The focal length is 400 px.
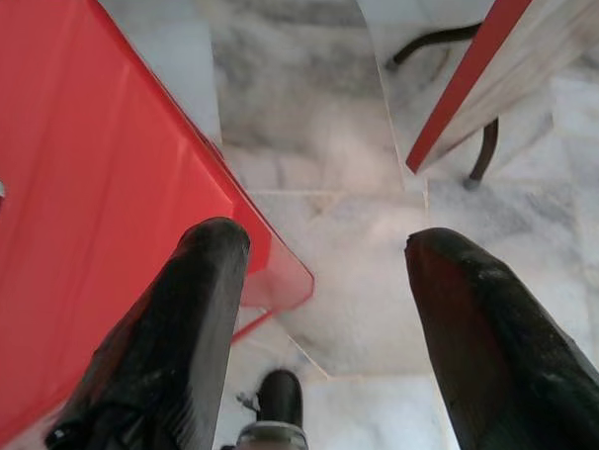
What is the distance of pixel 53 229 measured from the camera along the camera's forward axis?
0.818 ft

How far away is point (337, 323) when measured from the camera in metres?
0.663

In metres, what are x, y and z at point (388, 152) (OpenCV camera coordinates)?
(0.164, -0.133, 0.728)

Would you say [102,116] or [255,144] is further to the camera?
[255,144]

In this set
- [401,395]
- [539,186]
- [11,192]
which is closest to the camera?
[11,192]

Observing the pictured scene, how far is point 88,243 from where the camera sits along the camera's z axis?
0.248 meters

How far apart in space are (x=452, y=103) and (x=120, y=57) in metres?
0.250

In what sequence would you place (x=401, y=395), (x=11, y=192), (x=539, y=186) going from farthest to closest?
(x=539, y=186) > (x=401, y=395) > (x=11, y=192)

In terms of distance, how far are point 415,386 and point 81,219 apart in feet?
1.868

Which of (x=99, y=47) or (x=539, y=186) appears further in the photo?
(x=539, y=186)

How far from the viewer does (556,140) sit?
73.9 centimetres

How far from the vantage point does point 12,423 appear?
0.754ft

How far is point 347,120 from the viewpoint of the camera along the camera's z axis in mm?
740

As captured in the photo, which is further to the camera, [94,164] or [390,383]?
[390,383]

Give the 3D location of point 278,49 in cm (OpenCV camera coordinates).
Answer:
(-4.1, -33.9, 76.8)

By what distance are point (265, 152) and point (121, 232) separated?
1.642 feet

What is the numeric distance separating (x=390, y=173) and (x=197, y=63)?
425mm

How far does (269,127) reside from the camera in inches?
29.02

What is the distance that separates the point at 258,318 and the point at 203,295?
53.6 cm

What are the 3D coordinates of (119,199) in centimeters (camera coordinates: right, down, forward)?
(-11.4, -1.6, 25.4)

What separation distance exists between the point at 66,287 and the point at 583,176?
2.728 feet

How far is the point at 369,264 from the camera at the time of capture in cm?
68.9

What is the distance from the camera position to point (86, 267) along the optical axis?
0.804 ft
